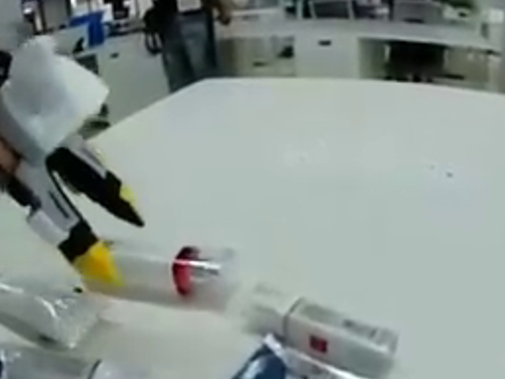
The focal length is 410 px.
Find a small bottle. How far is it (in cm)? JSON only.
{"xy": [307, 326], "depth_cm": 29.3}
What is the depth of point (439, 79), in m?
3.007
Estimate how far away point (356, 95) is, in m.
0.911
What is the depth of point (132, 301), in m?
0.368
